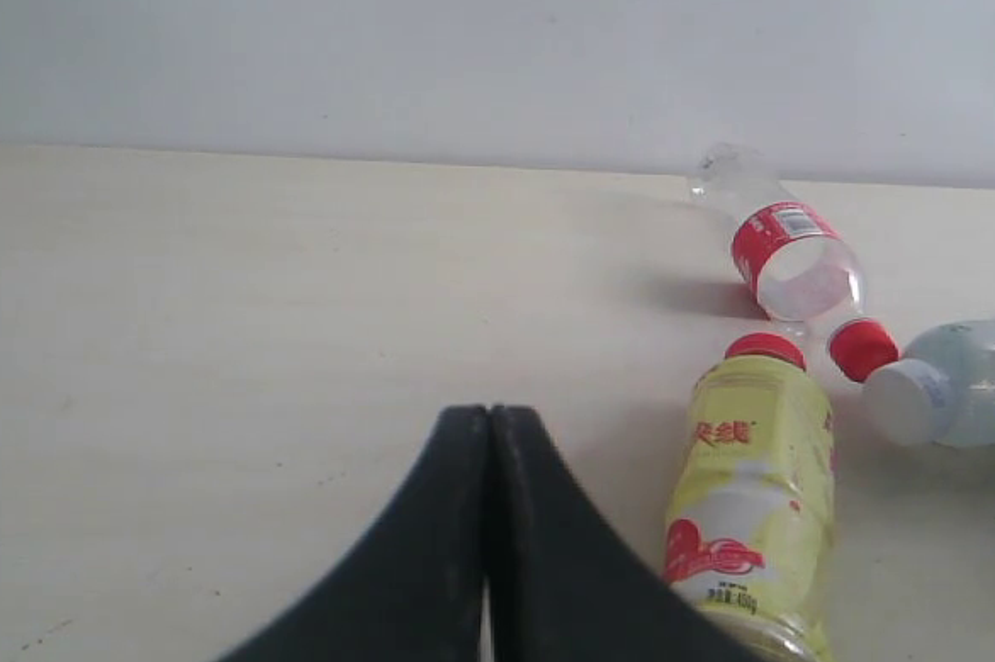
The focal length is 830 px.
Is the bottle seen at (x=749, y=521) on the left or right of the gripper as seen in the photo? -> right
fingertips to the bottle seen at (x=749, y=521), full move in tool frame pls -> right by 0.092 meters; down by 0.127 meters; forward by 0.147 meters
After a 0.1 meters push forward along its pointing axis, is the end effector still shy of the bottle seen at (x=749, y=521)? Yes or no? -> yes
